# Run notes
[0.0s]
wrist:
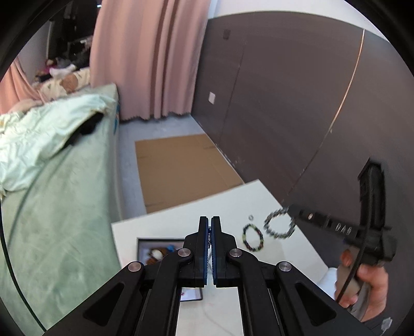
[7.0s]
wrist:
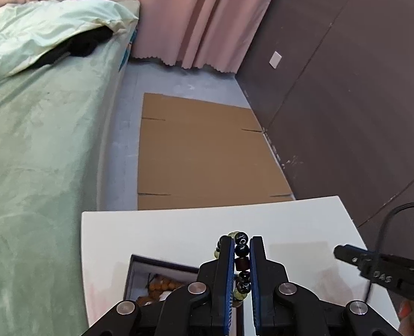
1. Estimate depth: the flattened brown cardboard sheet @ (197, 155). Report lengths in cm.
102.8
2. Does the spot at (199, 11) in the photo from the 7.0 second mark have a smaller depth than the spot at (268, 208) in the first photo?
No
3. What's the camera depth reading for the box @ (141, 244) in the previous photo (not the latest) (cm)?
25.7
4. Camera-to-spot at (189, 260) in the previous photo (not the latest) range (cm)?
7.4
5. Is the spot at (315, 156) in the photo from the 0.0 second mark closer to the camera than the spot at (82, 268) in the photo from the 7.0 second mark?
No
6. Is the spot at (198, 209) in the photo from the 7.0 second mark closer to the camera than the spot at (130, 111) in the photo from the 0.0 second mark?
Yes
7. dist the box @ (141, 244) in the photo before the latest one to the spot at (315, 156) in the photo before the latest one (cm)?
74.3
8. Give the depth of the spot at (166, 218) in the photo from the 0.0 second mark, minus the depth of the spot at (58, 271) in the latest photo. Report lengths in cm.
15.6
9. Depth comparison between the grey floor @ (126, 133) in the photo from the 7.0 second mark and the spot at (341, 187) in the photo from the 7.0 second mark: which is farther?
grey floor @ (126, 133) in the photo from the 7.0 second mark
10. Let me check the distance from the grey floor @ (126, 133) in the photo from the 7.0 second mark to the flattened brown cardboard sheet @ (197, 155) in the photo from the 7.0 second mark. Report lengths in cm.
34.3
